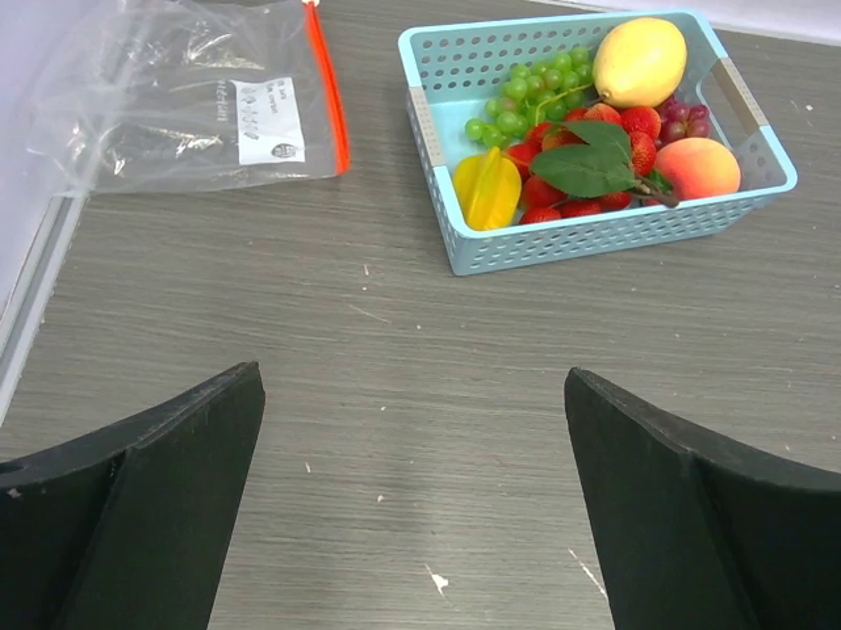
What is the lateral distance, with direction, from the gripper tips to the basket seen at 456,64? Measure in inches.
1.3 in right or so.
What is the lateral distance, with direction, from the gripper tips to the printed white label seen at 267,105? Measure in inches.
5.3 in left or so.
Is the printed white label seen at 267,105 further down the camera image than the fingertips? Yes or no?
No.
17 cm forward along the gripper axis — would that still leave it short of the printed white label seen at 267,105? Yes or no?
Yes
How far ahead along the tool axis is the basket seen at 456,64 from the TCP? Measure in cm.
39.6 cm or so.
